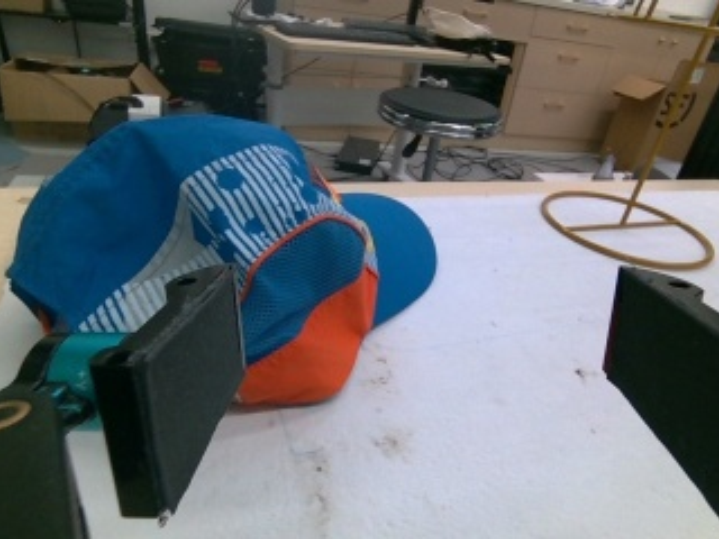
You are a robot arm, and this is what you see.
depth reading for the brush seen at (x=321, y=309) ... not found
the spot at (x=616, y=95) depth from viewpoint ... 281.2 centimetres
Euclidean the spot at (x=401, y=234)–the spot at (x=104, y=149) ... 19.8 centimetres
